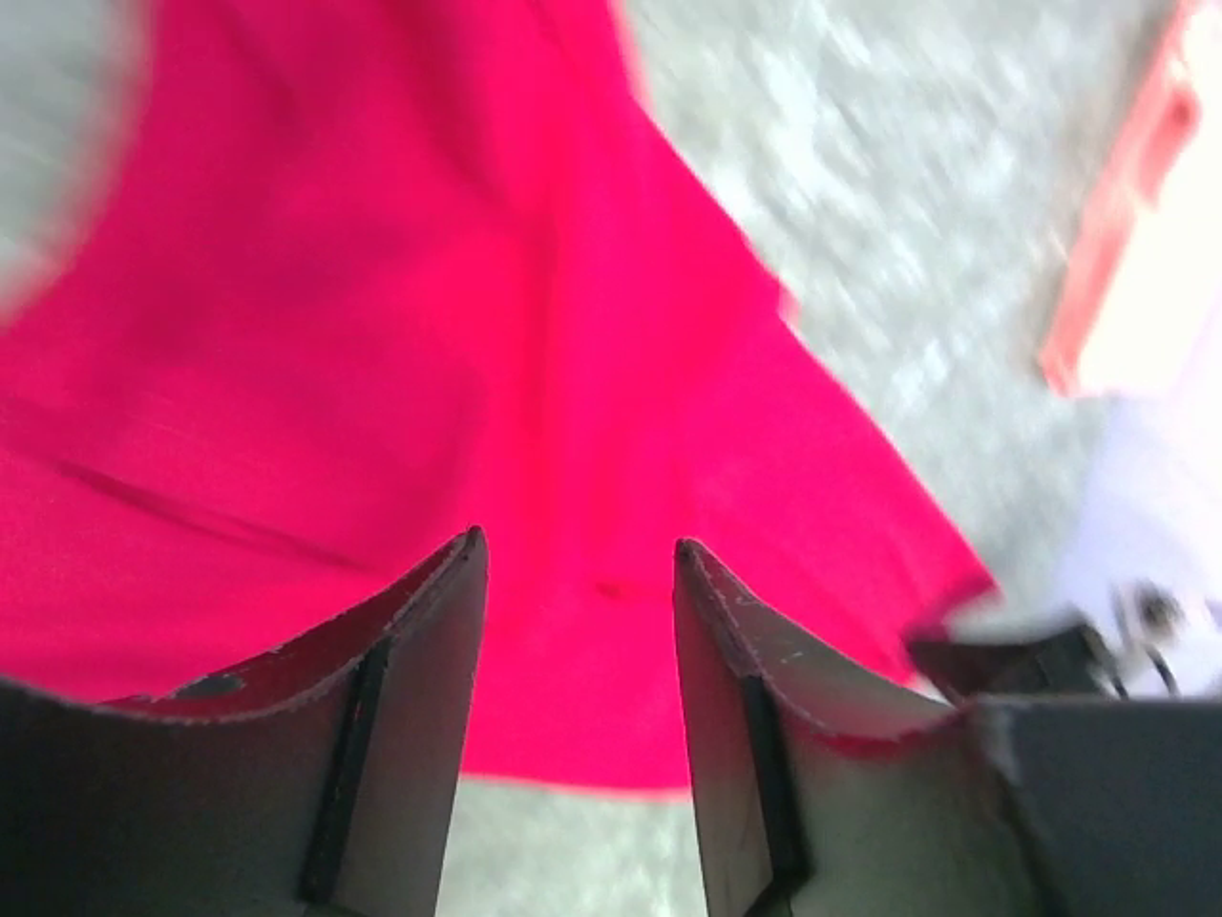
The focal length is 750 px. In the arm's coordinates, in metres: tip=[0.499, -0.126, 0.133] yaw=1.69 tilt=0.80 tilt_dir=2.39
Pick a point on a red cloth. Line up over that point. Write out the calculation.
Red cloth: pixel (401, 287)
Spot straight below the gripper: (361, 400)
Offset right in the picture ≈ 0.015 m
Offset up in the picture ≈ 0.034 m
Picture right, in the arm's axes = (cos(yaw), sin(yaw)) = (cos(1.69), sin(1.69)) = (-0.119, 0.993)
Picture up, in the arm's axes = (-sin(yaw), cos(yaw)) = (-0.993, -0.119)
Move = offset right × picture right + offset up × picture up = 0.015 × (-0.119, 0.993) + 0.034 × (-0.993, -0.119) = (-0.036, 0.011) m
Goal = tip + move = (0.499, -0.126) + (-0.036, 0.011) = (0.463, -0.115) m
Length of the move = √((-0.036)² + 0.011²) = 0.038 m
Lined up before the move (within 0.02 m)? 0.038 ≥ 0.02, so no
